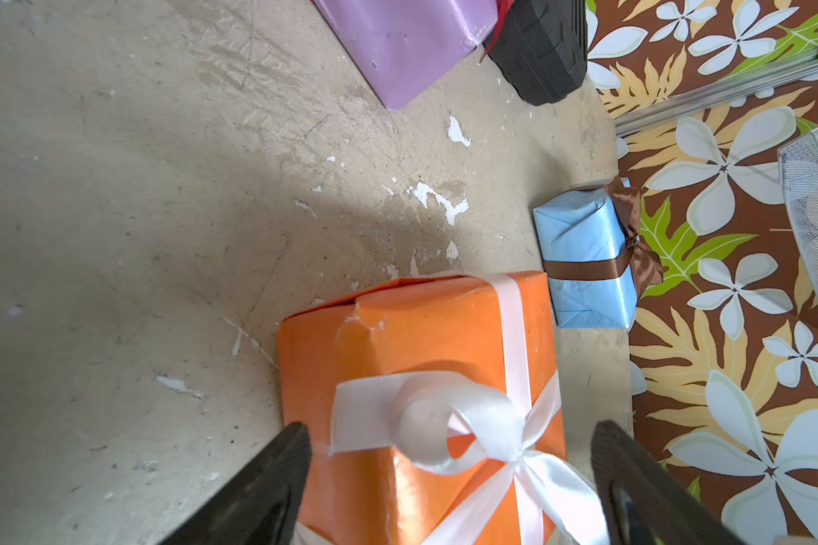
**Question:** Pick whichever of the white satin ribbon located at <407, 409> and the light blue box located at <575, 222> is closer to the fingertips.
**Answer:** It's the white satin ribbon that's closer.

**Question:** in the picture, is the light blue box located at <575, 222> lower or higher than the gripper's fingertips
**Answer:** In the picture, the light blue box located at <575, 222> appears higher than the gripper's fingertips.

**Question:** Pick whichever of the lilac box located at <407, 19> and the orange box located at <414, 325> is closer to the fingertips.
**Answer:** It's the orange box that's closer.

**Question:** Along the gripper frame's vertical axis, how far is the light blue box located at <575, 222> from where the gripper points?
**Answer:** It's 0.041 m down.

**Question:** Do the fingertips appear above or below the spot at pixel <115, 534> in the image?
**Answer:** In the image, the fingertips are above the spot at pixel <115, 534>.

